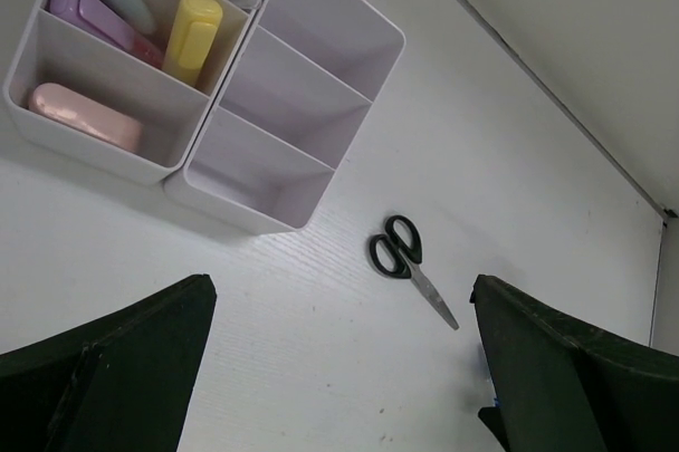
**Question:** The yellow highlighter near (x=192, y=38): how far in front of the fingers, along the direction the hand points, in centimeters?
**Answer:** 16.0 cm.

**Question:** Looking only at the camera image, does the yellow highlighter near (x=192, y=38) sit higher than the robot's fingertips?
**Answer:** Yep.

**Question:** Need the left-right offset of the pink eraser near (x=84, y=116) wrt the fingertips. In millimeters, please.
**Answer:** Left by 165 mm.

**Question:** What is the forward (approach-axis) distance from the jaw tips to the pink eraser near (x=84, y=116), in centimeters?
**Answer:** 14.6 cm.

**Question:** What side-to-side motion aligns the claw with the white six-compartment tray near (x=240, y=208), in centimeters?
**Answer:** Left by 7.6 cm.

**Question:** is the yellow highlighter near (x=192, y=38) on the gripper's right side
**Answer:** Nope.

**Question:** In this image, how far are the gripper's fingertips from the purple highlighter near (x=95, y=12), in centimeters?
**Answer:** 21.5 cm.

